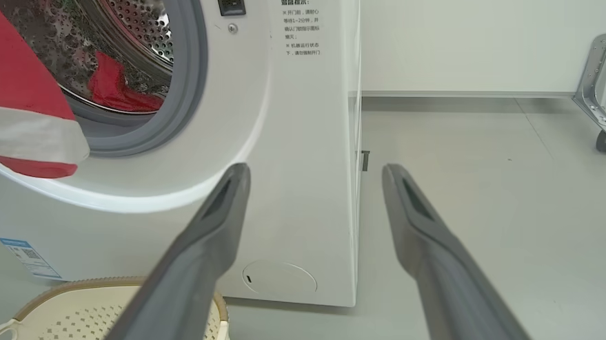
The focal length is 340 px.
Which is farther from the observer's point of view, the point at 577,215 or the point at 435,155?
the point at 435,155

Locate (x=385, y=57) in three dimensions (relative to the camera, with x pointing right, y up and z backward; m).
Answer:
(0.206, 0.279, -0.822)

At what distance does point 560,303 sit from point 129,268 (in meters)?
0.620

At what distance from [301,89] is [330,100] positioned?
0.083ft

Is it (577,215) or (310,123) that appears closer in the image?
(310,123)

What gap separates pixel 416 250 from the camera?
0.077 metres

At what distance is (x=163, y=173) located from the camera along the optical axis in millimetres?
384

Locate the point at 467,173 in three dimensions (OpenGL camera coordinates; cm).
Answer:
(34.7, -0.7, -71.8)

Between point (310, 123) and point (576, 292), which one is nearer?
point (310, 123)

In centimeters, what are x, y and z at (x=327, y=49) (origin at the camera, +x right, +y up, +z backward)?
(1.9, 9.0, -24.8)

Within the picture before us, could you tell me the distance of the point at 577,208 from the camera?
2.036ft

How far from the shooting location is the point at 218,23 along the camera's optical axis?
26.3 centimetres

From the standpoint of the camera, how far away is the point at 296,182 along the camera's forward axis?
34.1cm

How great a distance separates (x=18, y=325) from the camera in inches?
15.51

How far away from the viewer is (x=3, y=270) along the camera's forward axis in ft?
2.076

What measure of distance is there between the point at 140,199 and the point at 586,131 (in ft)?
3.146

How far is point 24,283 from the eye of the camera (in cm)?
60.5

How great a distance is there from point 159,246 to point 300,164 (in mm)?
245

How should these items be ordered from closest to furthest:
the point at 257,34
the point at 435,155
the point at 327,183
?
1. the point at 257,34
2. the point at 327,183
3. the point at 435,155

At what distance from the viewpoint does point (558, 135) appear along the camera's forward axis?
78.6 cm

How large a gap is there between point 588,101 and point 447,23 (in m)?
0.391

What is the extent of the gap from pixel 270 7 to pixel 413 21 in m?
0.630

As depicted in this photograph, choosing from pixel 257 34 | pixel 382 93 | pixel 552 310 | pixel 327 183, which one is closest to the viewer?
pixel 257 34
